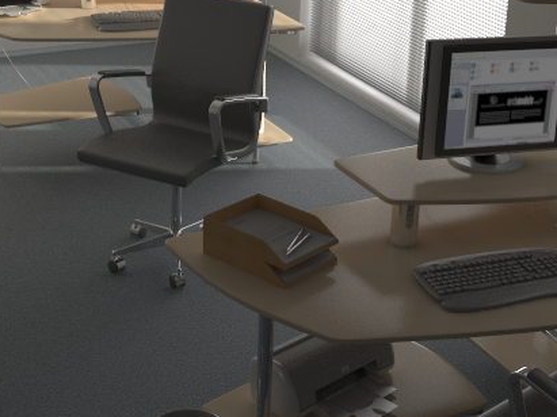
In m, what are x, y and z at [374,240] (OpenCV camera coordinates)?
(0.28, 0.09, 3.56)

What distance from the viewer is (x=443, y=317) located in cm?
315

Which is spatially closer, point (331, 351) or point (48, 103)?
point (331, 351)

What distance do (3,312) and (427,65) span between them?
2.00 meters

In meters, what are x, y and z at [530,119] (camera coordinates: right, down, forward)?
(0.77, -0.27, 3.64)

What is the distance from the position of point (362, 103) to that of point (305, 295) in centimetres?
367

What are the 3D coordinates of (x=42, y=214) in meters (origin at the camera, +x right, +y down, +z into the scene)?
(-1.02, 0.02, 5.38)

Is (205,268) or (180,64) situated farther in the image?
(180,64)

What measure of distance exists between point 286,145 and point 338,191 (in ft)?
2.04

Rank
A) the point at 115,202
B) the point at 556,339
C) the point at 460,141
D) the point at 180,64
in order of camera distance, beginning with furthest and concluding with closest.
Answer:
1. the point at 115,202
2. the point at 180,64
3. the point at 556,339
4. the point at 460,141

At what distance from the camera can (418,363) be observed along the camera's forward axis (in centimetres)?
380

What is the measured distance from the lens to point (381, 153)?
12.3ft

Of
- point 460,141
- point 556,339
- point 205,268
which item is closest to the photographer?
point 205,268

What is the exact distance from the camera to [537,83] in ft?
11.8

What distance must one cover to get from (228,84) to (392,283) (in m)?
1.74

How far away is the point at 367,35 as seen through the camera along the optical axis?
6.77 meters

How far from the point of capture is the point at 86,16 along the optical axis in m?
5.63

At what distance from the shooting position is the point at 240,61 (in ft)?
15.7

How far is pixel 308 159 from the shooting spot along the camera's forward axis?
239 inches

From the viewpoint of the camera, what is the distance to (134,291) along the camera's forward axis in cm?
477

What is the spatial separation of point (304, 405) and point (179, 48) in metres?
1.94

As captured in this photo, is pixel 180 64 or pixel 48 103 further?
pixel 48 103

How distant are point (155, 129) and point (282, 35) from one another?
277 cm
